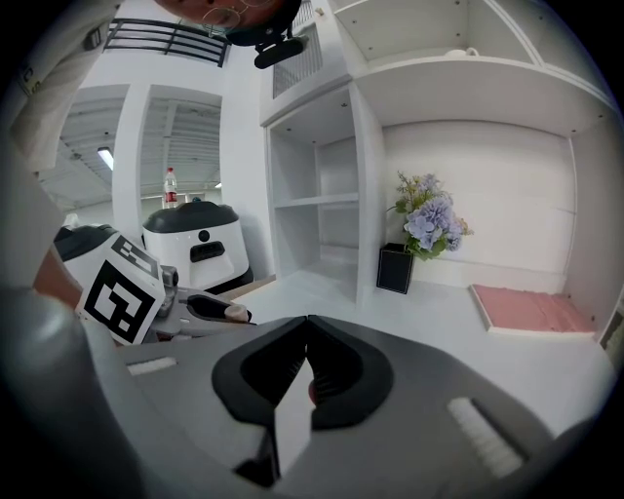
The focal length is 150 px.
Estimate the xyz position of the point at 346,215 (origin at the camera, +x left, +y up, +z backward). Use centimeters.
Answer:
(-12.7, 11.5, -52.7)

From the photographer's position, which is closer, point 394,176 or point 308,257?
point 394,176

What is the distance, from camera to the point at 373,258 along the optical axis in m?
0.331

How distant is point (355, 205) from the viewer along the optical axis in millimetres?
499

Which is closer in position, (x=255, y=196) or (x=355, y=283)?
(x=355, y=283)

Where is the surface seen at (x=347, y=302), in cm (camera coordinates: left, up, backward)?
(-8.5, -13.4, -33.6)

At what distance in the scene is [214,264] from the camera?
2.018 ft

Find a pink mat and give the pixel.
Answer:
(531,310)

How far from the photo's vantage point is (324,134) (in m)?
0.414

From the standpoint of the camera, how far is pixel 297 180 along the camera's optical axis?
1.552 feet

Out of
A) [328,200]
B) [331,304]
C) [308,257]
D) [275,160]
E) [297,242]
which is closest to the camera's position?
[328,200]

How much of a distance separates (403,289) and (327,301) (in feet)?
0.668

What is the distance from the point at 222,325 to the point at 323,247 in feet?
1.641

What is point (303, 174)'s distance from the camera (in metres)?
0.489

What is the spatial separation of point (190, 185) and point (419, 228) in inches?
222.28

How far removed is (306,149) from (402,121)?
1.090 feet

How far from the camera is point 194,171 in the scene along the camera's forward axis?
3006 millimetres

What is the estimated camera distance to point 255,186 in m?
0.831
